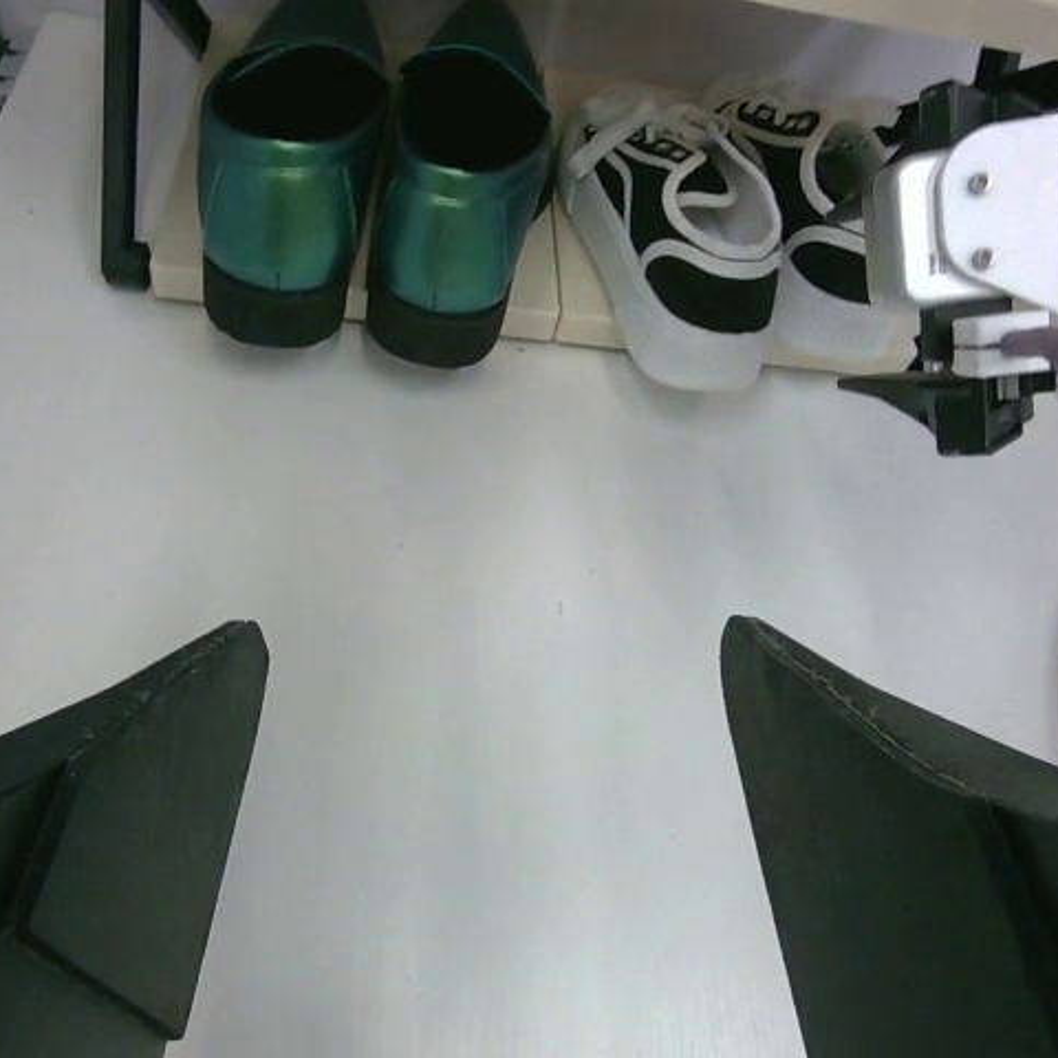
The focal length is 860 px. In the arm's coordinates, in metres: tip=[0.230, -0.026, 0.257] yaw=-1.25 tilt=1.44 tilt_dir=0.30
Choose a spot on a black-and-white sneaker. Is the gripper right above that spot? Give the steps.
Black-and-white sneaker: pixel (673, 210)
Where the gripper would land: (391, 888)
Error right in the picture ≈ 0.113 m
Error up in the picture ≈ 0.306 m
Picture right, in the arm's axes = (cos(yaw), sin(yaw)) = (cos(-1.25), sin(-1.25)) = (0.315, -0.949)
Picture up, in the arm's axes = (-sin(yaw), cos(yaw)) = (0.949, 0.315)
Move = error right × picture right + error up × picture up = 0.113 × (0.315, -0.949) + 0.306 × (0.949, 0.315) = (0.326, -0.011) m
Goal = tip + move = (0.230, -0.026) + (0.326, -0.011) = (0.556, -0.037) m
Length of the move = √(0.326² + (-0.011)²) = 0.326 m
Lined up (within 0.02 m)? 0.326 ≥ 0.02, so no
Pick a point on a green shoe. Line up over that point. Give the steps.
Green shoe: pixel (289, 111)
Where the gripper would land: (391, 888)
Error right in the picture ≈ -0.083 m
Error up in the picture ≈ 0.340 m
Picture right, in the arm's axes = (cos(yaw), sin(yaw)) = (cos(-1.25), sin(-1.25)) = (0.315, -0.949)
Picture up, in the arm's axes = (-sin(yaw), cos(yaw)) = (0.949, 0.315)
Move = error right × picture right + error up × picture up = -0.083 × (0.315, -0.949) + 0.340 × (0.949, 0.315) = (0.297, 0.186) m
Goal = tip + move = (0.230, -0.026) + (0.297, 0.186) = (0.527, 0.160) m
Length of the move = √(0.297² + 0.186²) = 0.350 m
Lined up before moving (within 0.02 m)? 0.350 ≥ 0.02, so no
